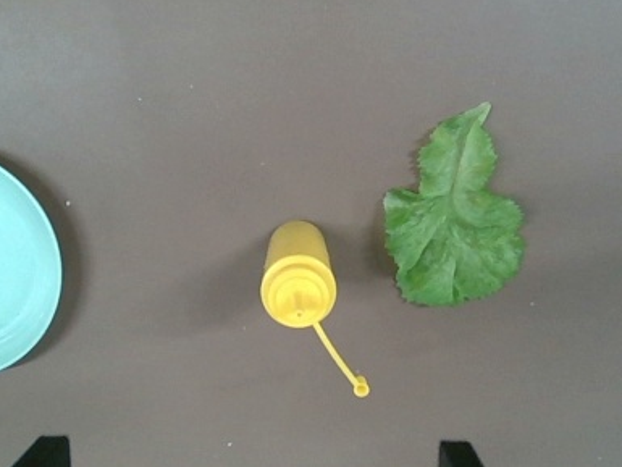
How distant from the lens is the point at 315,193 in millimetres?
521

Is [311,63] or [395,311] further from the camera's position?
[395,311]

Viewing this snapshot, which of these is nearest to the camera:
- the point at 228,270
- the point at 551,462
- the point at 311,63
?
the point at 311,63

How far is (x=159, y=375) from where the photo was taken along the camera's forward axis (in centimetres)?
55.1

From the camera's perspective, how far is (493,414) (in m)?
0.568

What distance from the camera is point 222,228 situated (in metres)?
0.525

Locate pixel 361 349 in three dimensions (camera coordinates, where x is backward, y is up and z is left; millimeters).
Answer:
(-551, -102, -44)

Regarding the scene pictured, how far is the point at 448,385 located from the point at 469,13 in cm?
31.7

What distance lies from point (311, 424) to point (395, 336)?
11.1cm

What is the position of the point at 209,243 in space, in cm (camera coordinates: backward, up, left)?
(-52.7, -0.8, 8.6)

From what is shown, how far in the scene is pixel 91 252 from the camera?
1.726 feet

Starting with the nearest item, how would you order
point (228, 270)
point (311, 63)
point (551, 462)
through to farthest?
point (311, 63) < point (228, 270) < point (551, 462)

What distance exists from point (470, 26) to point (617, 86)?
0.131 metres

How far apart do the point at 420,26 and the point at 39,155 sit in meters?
0.326

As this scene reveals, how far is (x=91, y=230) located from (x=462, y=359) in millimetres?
340

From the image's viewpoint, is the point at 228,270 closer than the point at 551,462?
Yes

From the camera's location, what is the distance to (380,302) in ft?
1.781

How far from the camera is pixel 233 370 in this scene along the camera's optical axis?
0.552 m

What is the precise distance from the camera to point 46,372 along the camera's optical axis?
21.54 inches

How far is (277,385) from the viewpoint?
0.556 m

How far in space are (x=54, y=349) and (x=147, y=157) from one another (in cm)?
19.1

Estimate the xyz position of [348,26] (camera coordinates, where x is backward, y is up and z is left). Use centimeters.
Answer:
(-49.4, 16.4, -2.9)
